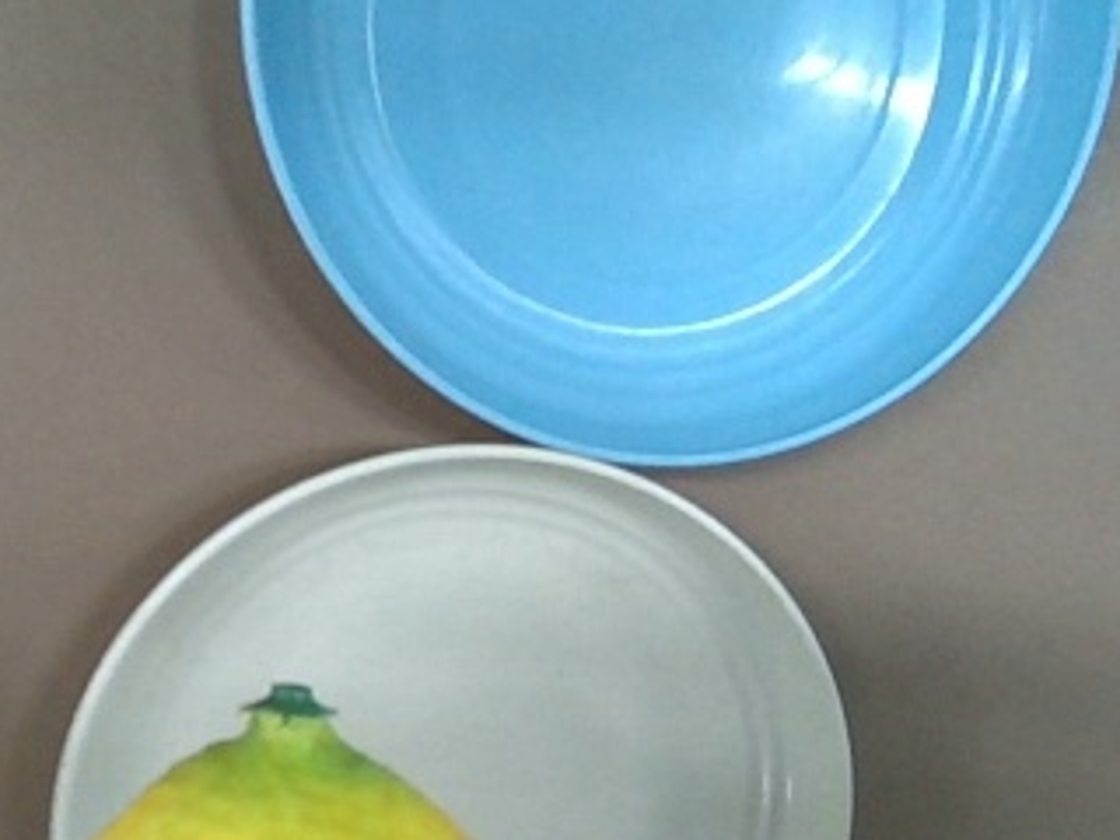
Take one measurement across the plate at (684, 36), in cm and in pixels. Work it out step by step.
True span ≈ 19.2 cm
Edge pixels: (250, 85), (1111, 85)
Span in pixels = 1111 − 250 = 861 px
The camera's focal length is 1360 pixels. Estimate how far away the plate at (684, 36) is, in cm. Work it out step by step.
Depth = focal length × true span ÷ span in pixels = 1360 × 19.2 ÷ 861 = 30.3 cm
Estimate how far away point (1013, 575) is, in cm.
35.6
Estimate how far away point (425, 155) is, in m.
0.305
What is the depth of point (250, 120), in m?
0.307
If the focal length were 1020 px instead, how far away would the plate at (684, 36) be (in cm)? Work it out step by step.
Depth = focal length × true span ÷ span in pixels = 1020 × 19.2 ÷ 861 = 22.7 cm
